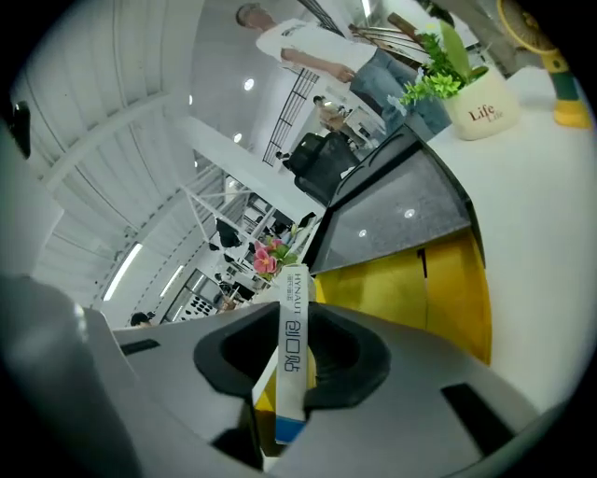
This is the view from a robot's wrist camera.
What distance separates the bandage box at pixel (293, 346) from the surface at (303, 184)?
about 115.4 cm
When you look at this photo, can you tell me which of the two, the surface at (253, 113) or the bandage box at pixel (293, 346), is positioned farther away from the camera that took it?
the surface at (253, 113)
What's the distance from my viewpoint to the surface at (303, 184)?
about 112.3 cm
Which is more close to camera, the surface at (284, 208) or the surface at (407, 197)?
the surface at (407, 197)
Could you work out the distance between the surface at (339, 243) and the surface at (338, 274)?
about 5.9 cm
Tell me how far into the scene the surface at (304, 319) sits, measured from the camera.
about 9.4 cm
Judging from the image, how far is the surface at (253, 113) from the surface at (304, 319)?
about 861.3 cm
